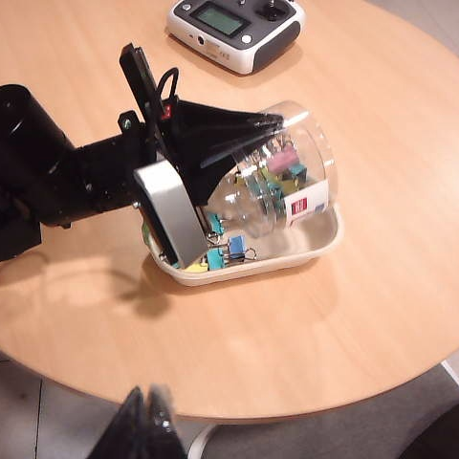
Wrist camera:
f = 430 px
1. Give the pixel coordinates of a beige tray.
325,244
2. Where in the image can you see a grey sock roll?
I can't answer that: there isn't a grey sock roll in the photo.
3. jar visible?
Yes.
